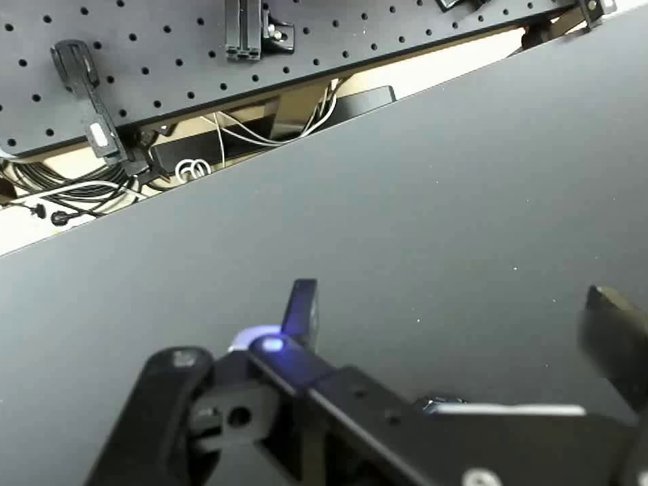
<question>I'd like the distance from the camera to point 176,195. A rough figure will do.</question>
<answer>Roughly 0.47m from the viewpoint.</answer>
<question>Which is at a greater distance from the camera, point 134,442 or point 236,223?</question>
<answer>It would be point 236,223.</answer>
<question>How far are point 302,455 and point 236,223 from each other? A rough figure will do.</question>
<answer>My estimate is 0.39m.</answer>
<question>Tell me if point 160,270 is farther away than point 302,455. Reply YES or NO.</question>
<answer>YES</answer>
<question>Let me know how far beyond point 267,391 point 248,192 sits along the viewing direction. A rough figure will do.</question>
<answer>Roughly 0.37m.</answer>
